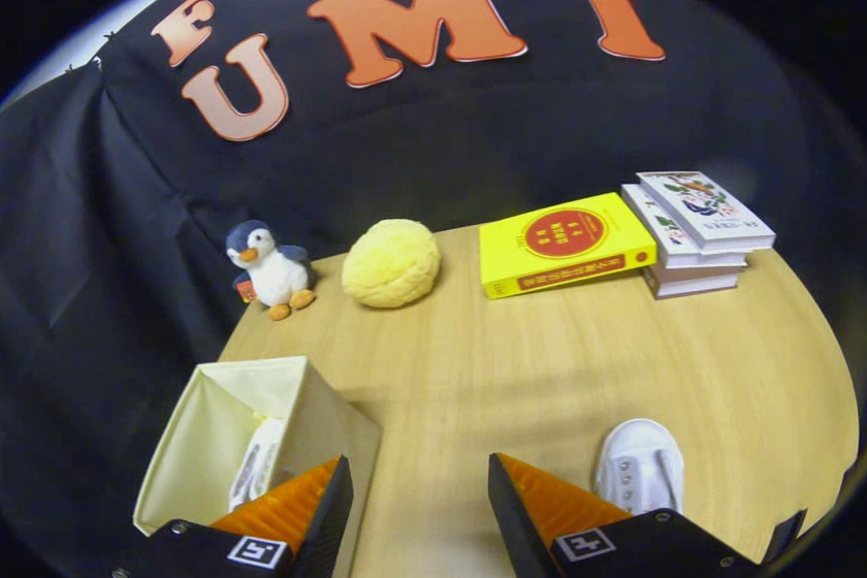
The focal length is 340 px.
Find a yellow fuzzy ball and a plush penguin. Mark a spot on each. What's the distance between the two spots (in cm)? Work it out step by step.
Yellow fuzzy ball: pixel (390, 264), depth ≈ 49.0 cm
Plush penguin: pixel (270, 267), depth ≈ 61.4 cm
Gap across the image ≈ 24.6 cm
Depth gap = 61.4 − 49.0 = 12.4 cm
Total distance = √(gap across the image² + depth gap²) = √(24.6² + 12.4²) = 27.5 cm
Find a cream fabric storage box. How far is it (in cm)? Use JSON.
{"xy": [212, 424], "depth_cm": 35.8}
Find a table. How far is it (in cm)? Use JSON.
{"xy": [527, 373], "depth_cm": 38.8}
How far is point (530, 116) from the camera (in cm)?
49.0
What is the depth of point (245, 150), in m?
0.68
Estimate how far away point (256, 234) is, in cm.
57.1
